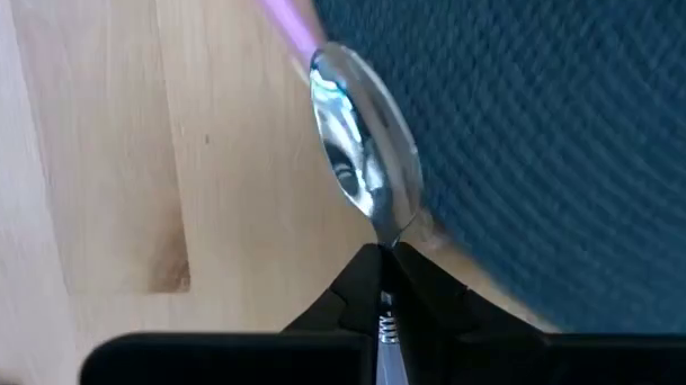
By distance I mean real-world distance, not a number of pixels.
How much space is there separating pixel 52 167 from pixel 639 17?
0.582 feet

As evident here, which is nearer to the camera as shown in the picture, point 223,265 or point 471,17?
point 471,17

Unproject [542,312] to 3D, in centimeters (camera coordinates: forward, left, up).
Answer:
(10.3, -5.7, -3.5)

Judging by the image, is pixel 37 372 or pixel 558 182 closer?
pixel 558 182

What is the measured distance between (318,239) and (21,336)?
0.373 ft

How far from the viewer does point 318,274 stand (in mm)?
115

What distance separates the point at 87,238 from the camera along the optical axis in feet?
0.398

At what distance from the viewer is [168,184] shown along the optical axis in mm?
116

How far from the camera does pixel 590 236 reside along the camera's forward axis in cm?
9.8

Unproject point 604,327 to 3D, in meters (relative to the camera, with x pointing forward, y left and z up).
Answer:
(0.101, -0.074, -0.038)

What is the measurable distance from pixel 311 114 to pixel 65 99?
7.8cm

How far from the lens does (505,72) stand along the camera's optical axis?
9.5cm

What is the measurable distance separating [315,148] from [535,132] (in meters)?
0.061

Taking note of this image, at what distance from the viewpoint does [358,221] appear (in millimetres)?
111

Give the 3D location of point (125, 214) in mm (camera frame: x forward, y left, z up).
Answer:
(119, 71, -7)

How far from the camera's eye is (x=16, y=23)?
113 millimetres

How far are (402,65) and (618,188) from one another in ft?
0.219

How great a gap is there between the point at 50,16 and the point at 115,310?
9.5cm

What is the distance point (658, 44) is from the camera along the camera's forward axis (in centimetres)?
9.3

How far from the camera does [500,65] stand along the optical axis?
0.095m
